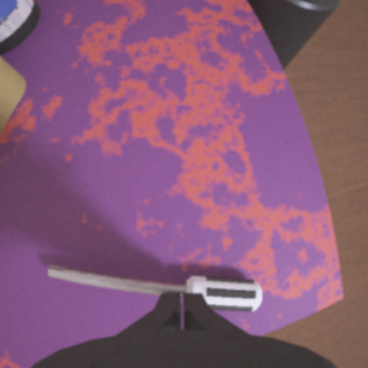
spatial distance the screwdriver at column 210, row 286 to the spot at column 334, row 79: 121 centimeters
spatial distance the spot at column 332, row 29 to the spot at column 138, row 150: 141 centimeters
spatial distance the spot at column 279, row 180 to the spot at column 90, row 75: 14 centimeters
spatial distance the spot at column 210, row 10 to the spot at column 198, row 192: 13 centimeters
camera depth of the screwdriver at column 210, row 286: 13 centimeters
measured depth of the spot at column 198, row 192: 15 centimeters
